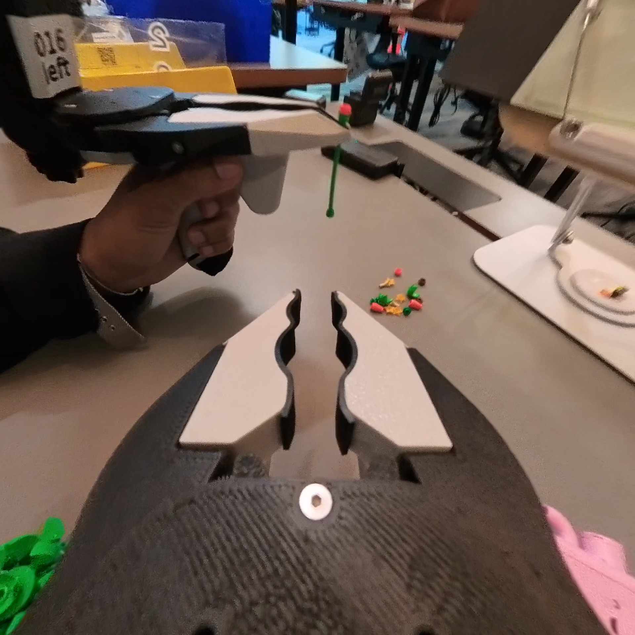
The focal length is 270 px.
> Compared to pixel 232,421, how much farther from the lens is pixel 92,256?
0.105 m
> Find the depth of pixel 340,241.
0.321 m
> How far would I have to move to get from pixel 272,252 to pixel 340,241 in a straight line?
0.083 m
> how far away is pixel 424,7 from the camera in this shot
1.564 m
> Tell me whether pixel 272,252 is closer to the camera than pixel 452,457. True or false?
False
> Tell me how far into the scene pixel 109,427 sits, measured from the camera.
0.178 m
